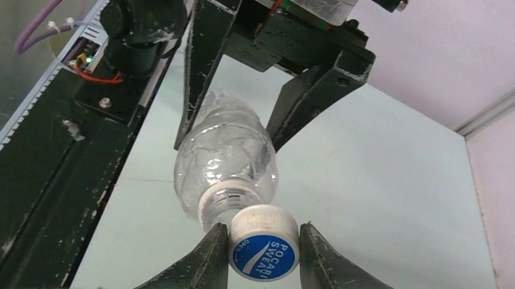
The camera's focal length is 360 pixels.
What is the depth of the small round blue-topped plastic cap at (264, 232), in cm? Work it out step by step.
True size: about 3.1 cm
Edges: (264, 204), (264, 281)
Size in the image = 281 - 204 = 77 px
Depth = focal length * true size / size in the image = 360 * 3.1 / 77 = 14.5 cm
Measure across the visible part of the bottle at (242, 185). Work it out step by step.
True size: about 5.4 cm
Edges: (181, 204), (277, 175)
Size in the image = sqrt((277 - 181)^2 + (204 - 175)^2) = 100 px
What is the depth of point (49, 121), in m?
0.426
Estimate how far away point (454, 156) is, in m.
0.825
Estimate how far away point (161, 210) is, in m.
0.445
